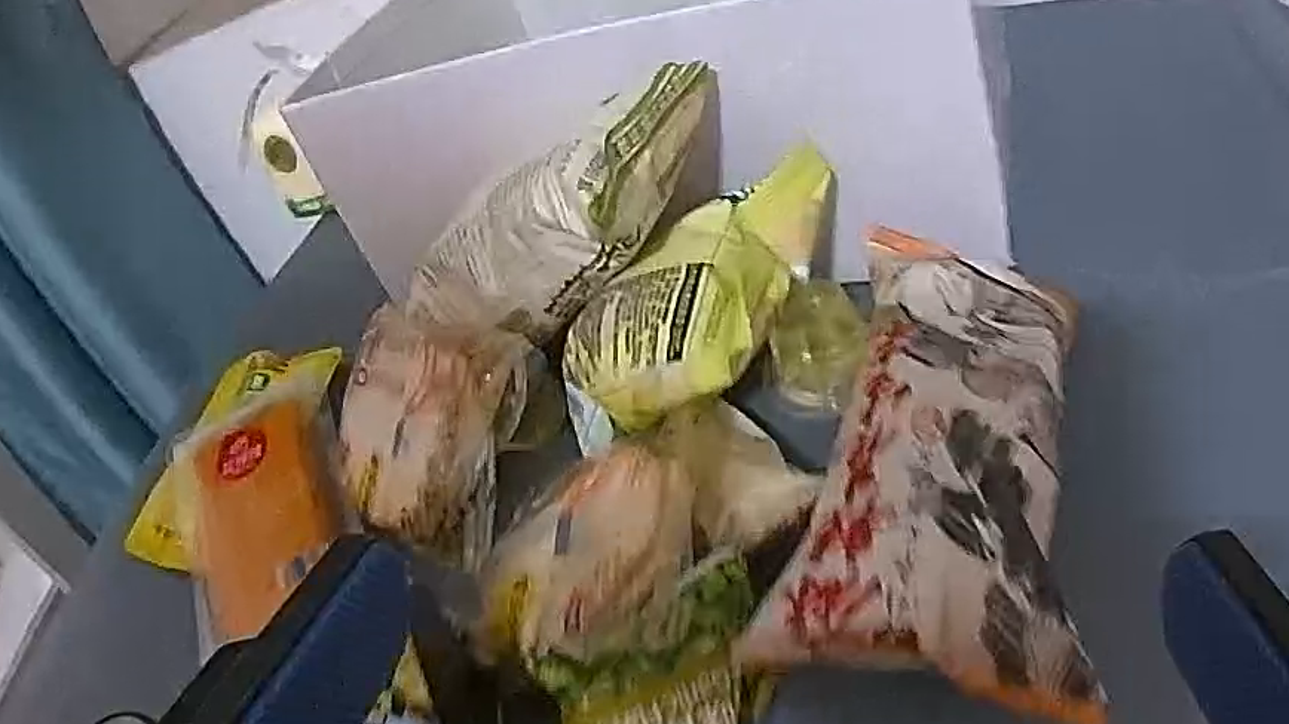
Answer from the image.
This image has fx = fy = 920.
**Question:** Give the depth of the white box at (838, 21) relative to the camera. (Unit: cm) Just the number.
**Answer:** 27.4

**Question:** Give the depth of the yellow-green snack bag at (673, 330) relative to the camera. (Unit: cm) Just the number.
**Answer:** 25.4

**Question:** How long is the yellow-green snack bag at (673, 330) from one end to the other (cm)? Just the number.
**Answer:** 10.0

